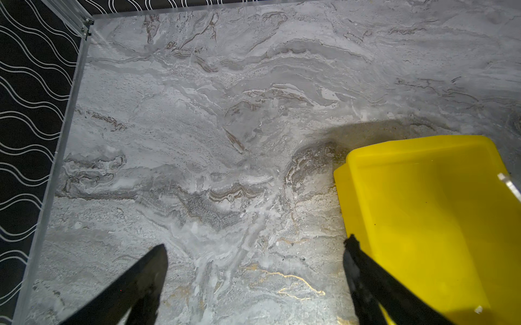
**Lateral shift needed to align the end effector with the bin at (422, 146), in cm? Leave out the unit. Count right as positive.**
+20.4

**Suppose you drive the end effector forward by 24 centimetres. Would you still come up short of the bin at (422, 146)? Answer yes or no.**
No

